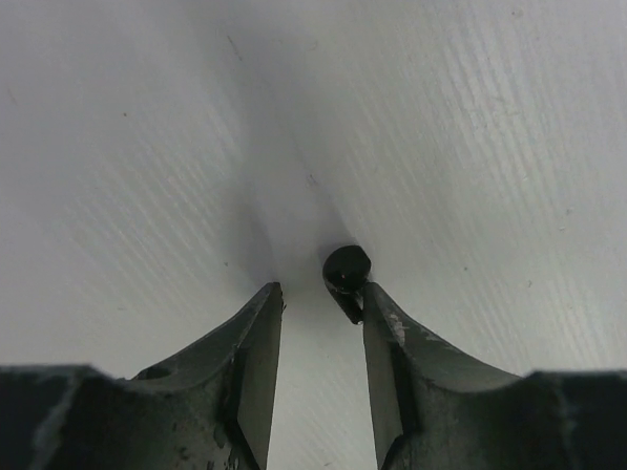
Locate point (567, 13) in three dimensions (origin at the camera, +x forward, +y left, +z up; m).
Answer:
(0.103, -0.066, 0.057)

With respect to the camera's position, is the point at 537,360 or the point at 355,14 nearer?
the point at 355,14

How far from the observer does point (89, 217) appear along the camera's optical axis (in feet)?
0.45

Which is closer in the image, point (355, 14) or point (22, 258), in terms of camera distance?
point (355, 14)

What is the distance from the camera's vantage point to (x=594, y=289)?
144mm

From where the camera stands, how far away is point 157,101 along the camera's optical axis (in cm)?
11.8

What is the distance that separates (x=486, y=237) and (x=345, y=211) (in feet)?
0.16

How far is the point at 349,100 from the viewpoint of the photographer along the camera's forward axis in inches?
4.55

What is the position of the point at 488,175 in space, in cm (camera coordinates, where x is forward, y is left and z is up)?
(12.5, -5.4, 1.8)

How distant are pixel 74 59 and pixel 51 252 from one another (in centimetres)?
6.8

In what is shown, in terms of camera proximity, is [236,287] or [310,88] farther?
[236,287]

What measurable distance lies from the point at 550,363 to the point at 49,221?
7.69 inches

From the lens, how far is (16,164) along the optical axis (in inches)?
5.07

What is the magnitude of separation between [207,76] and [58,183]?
61 mm

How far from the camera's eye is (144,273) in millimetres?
148

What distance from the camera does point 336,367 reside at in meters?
0.17

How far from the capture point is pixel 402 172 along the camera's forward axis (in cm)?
12.5
